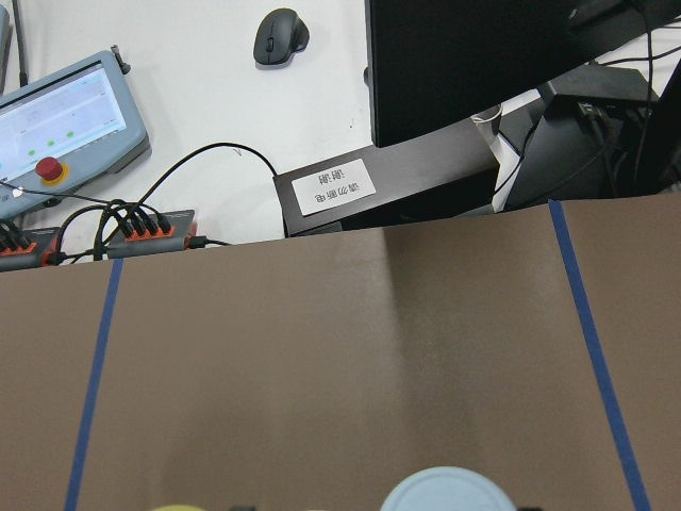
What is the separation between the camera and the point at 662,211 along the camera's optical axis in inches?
16.20

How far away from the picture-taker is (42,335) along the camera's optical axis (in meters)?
0.435

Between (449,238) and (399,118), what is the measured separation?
0.111m

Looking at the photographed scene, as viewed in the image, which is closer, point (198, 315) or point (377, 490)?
point (377, 490)

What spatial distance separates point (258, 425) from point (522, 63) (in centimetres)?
36.8

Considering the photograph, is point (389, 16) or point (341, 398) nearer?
point (389, 16)

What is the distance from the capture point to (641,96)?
55.1 cm

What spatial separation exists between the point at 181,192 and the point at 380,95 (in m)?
0.341

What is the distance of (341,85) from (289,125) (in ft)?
0.309

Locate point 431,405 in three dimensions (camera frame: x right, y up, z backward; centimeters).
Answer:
(6.6, -11.2, -36.3)

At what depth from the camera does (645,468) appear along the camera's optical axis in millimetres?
325

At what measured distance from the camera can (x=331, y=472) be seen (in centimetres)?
35.0

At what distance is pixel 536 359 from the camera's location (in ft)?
1.209

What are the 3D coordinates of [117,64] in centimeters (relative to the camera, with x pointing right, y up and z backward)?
(-32.7, 27.7, -71.7)

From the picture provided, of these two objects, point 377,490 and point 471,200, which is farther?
point 471,200

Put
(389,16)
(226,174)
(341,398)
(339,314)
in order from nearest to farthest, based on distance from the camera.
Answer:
(389,16)
(341,398)
(339,314)
(226,174)

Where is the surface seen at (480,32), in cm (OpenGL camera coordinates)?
(10.3, 16.5, -36.6)

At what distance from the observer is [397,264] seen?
1.383 ft

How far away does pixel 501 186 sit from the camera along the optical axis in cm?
54.3

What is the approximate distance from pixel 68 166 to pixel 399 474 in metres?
0.553

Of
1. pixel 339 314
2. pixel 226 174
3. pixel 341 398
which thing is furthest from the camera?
pixel 226 174

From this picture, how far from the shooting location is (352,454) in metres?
0.354

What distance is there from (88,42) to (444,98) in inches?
26.51
